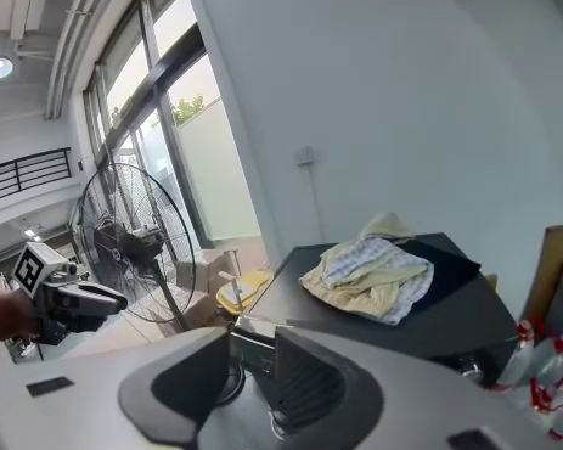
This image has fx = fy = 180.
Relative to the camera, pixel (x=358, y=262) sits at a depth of 17.6in.
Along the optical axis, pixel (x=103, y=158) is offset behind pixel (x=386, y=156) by 59.7in.
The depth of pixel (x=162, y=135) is 66.3in.
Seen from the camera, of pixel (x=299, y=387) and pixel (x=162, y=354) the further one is pixel (x=299, y=387).
